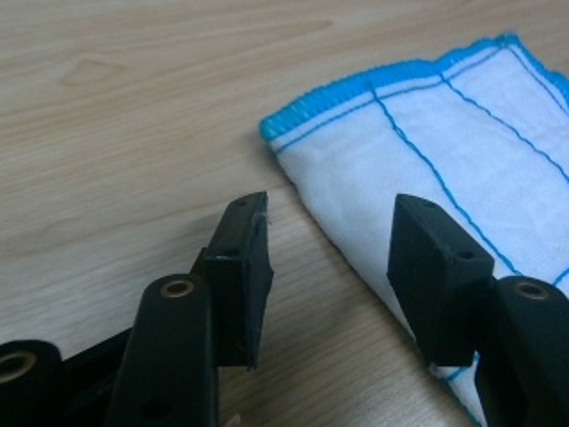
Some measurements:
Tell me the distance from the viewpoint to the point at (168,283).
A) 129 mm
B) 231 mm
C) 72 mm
C) 72 mm
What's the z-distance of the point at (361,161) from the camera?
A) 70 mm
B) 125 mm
B) 125 mm
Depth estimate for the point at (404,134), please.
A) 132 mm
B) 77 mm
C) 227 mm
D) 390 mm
A) 132 mm
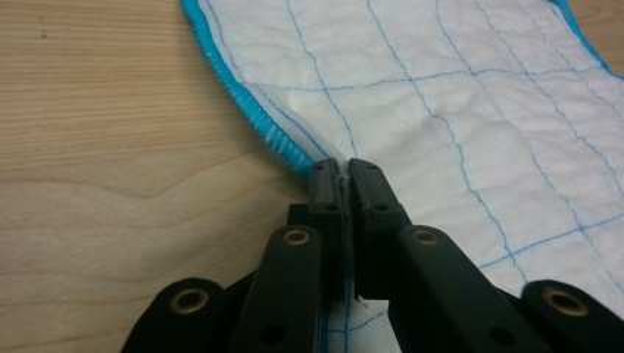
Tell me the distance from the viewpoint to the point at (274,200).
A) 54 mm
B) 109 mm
B) 109 mm
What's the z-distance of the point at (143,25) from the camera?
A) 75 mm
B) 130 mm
B) 130 mm
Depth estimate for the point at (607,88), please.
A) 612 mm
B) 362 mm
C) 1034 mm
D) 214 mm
D) 214 mm
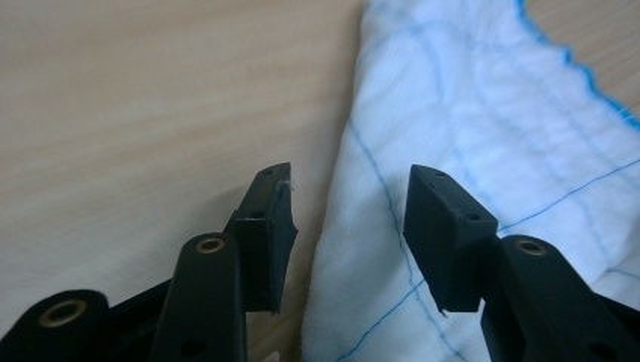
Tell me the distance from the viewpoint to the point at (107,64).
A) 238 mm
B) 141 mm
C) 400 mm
B) 141 mm
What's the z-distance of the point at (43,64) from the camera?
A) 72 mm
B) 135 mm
B) 135 mm
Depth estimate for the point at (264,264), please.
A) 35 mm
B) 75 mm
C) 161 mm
B) 75 mm
